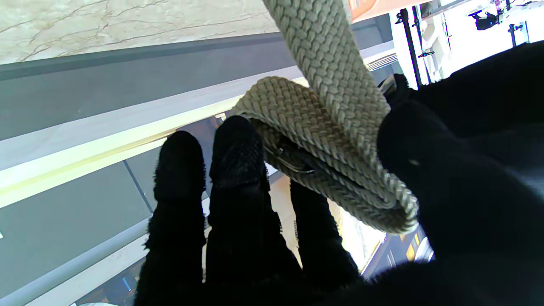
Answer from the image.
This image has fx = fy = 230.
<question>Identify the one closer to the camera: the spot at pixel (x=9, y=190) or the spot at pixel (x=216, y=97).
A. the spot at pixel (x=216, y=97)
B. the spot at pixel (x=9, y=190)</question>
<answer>B.</answer>
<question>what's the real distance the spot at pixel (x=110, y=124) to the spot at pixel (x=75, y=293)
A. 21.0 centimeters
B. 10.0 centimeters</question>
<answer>A.</answer>
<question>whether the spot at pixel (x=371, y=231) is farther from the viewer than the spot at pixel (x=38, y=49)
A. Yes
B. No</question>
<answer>A.</answer>
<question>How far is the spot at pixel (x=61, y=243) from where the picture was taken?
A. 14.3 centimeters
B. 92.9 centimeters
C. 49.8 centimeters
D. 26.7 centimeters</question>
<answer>D.</answer>
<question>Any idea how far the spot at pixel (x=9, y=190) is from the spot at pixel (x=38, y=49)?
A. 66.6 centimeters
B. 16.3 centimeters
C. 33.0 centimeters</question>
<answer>B.</answer>
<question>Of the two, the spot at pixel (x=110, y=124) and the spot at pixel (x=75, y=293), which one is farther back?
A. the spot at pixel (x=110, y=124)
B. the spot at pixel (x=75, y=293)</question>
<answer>A.</answer>
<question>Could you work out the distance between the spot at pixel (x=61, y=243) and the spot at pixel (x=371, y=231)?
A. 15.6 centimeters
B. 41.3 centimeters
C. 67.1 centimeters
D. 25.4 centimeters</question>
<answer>C.</answer>
